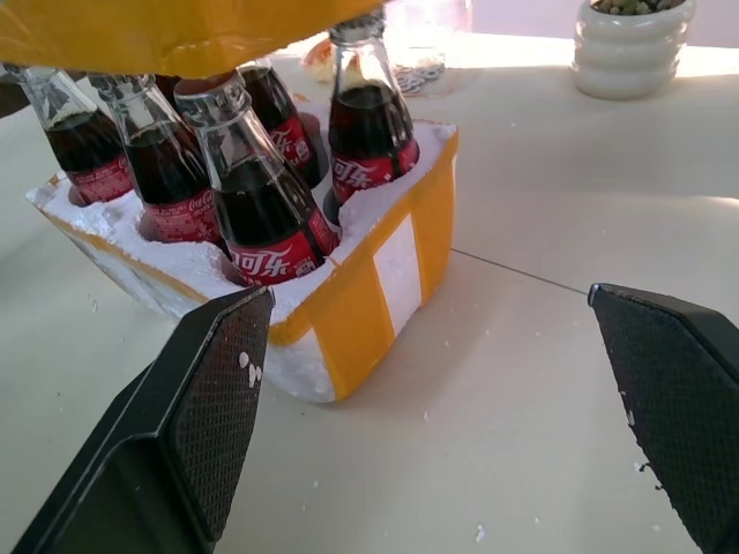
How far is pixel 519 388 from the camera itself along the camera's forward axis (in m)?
0.267

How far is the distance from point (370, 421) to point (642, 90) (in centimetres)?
42.6

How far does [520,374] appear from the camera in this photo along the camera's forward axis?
27.3 cm

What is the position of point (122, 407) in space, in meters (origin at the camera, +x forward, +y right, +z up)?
(0.061, -0.032, -0.018)

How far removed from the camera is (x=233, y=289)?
0.222m

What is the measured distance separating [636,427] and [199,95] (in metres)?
0.172

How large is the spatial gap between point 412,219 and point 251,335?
181 millimetres

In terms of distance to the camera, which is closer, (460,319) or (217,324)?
(217,324)

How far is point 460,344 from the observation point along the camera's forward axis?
0.294 m

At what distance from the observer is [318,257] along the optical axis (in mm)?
228

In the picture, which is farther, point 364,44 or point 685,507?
point 364,44

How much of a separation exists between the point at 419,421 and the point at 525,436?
0.058 meters

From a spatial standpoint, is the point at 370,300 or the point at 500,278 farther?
the point at 500,278

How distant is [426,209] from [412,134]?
0.046 metres

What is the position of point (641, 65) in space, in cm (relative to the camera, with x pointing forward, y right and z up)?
(43.2, 26.7, 20.4)

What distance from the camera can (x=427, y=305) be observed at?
0.318m

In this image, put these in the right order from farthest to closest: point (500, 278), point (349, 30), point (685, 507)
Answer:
point (500, 278)
point (349, 30)
point (685, 507)

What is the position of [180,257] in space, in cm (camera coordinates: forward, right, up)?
(24.7, -9.9, 1.0)

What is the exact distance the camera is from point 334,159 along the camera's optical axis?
26.7 centimetres

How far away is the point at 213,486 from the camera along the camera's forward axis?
0.068 meters

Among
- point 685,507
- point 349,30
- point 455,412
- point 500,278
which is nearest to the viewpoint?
point 685,507

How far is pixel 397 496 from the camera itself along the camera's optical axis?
0.237m

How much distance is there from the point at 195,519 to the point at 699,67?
60.5 centimetres
